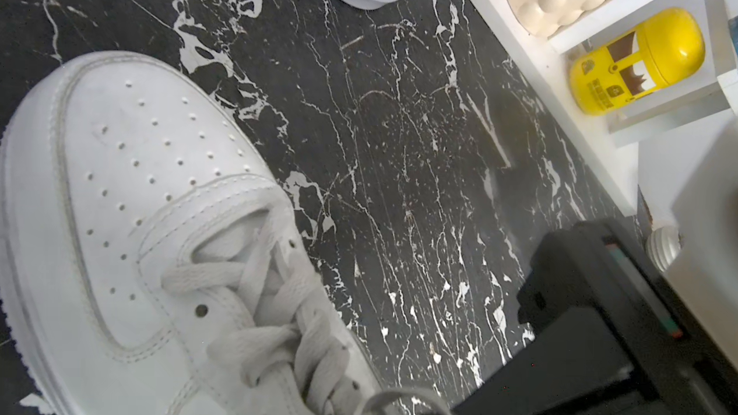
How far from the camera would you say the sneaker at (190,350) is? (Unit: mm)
121 millimetres
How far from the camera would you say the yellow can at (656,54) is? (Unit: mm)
407 millimetres
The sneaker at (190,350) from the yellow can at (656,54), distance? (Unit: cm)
48.8 centimetres
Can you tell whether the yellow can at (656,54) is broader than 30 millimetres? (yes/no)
Yes
